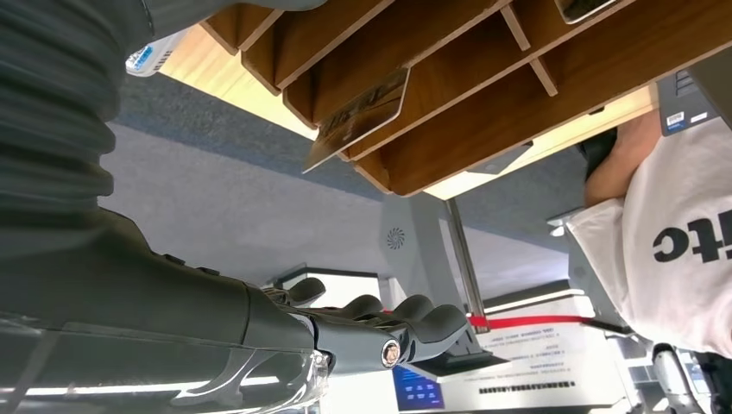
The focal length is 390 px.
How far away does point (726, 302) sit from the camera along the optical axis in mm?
667

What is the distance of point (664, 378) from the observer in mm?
1490

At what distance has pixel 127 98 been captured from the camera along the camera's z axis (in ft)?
4.553

